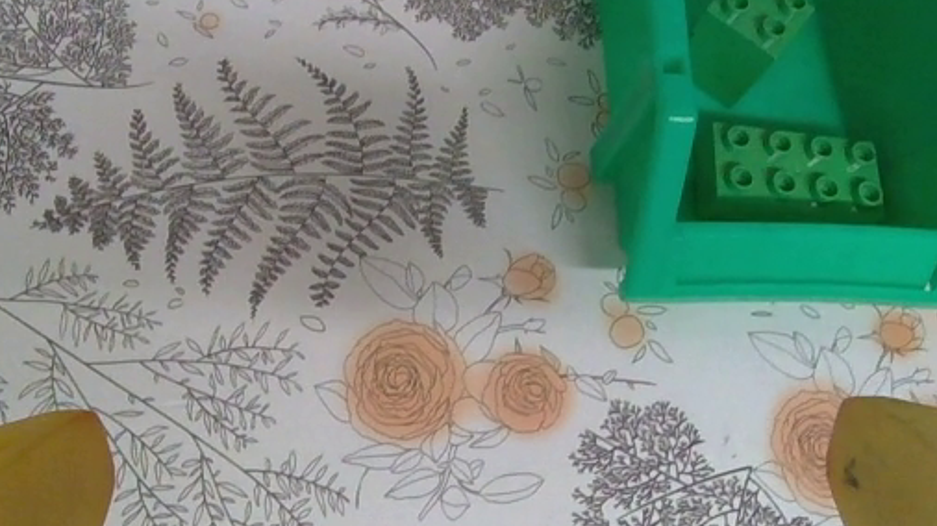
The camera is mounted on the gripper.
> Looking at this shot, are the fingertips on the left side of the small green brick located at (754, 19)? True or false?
True
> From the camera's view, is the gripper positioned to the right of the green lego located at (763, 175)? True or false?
False
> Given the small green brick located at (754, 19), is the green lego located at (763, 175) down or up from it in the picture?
Down
